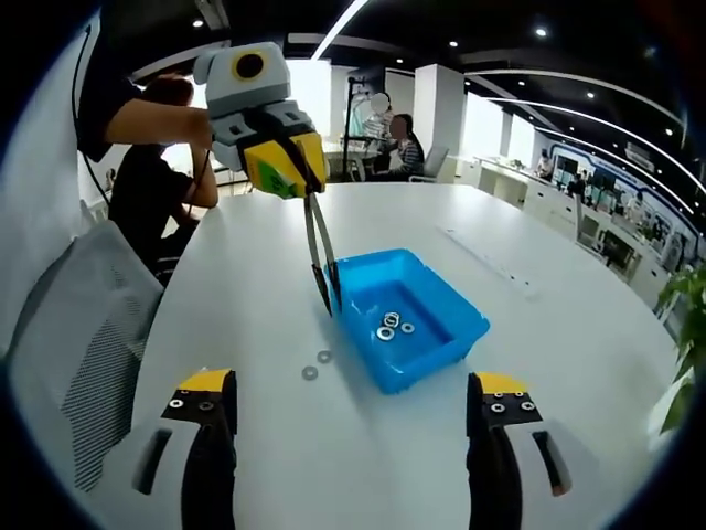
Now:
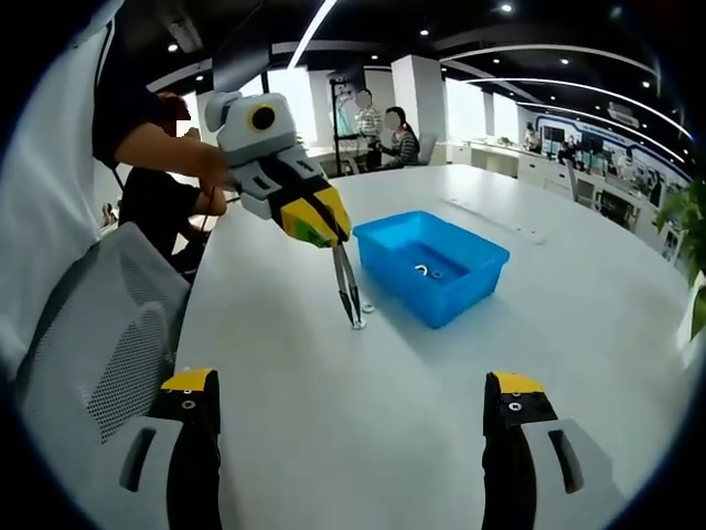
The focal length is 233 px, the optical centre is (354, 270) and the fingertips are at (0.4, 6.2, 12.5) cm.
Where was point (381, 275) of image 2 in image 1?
[346, 316]
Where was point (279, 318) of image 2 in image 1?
[238, 347]
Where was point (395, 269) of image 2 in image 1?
[360, 320]
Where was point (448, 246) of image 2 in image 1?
[428, 297]
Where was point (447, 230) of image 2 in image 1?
[430, 279]
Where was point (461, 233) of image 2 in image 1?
[444, 288]
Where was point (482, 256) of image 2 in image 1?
[460, 323]
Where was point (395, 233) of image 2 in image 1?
[373, 271]
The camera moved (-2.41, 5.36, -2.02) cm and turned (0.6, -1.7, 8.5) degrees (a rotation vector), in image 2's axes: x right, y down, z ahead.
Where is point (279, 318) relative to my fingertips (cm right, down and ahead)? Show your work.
Same point in image 1: (238, 347)
Lens distortion: too large to triangulate
Estimated depth ≈ 24.5 cm
Right of the camera ≈ -8.3 cm
Down from the camera ≈ 5.4 cm
From the fingertips = (right, down, depth) − fingertips = (-8.3, 5.4, 24.5) − (0.4, 6.2, 12.5) = (-8.7, -0.8, 12.0) cm
If I closed now, would that point be between the fingertips? no
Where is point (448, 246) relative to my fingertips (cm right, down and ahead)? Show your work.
Same point in image 1: (428, 297)
Lens distortion: small
With the camera's turn undone = (428, 297) rotated by (-0.6, 1.7, -8.5) degrees = (439, 288)
Disparity in y = 288 − 246 = 42 px
Pixels from centre = 288 − 270 = 18 px
Depth = (focal length × move down − pixels from centre × move ahead) ÷ disparity = (233 × 5.36 − 18 × (-2.02)) ÷ 42 = (1248.88 − (-36.36)) ÷ 42 = 1285.24 ÷ 42 = 30.6 cm
Right of the camera ≈ 13.1 cm
Down from the camera ≈ -3.3 cm
From the fingertips = (right, down, depth) − fingertips = (13.1, -3.3, 30.6) − (0.4, 6.2, 12.5) = (12.7, -9.5, 18.1) cm
If I closed now, would that point be between the fingertips? no
